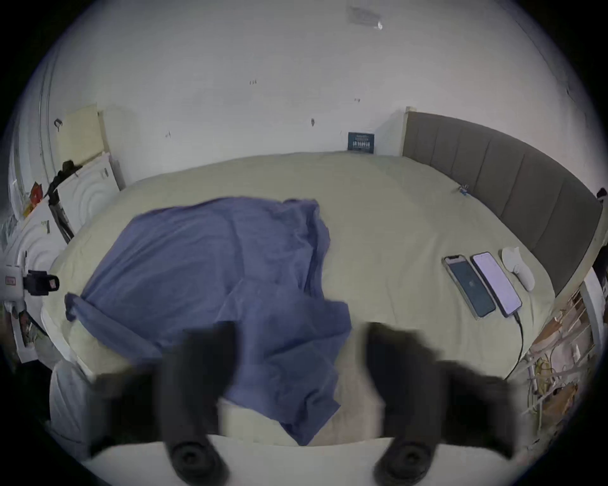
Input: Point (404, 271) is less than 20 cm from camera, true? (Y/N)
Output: N
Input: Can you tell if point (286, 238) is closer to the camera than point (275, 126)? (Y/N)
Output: Y
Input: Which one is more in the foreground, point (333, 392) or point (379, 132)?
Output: Point (333, 392)
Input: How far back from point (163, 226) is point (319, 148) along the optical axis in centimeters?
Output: 62.9 cm
